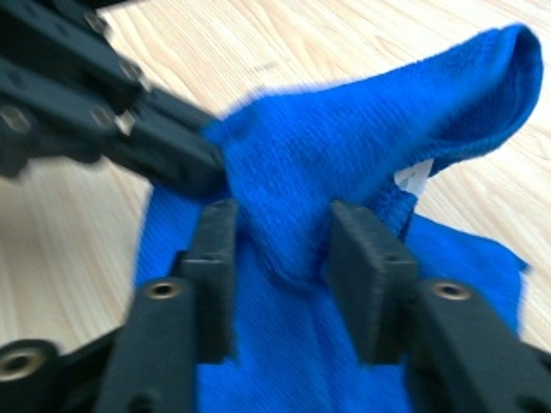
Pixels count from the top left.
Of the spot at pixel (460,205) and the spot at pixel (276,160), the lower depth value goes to the spot at pixel (276,160).
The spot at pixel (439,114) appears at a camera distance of 10.8 cm.
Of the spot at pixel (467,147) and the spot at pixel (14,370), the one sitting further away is the spot at pixel (467,147).
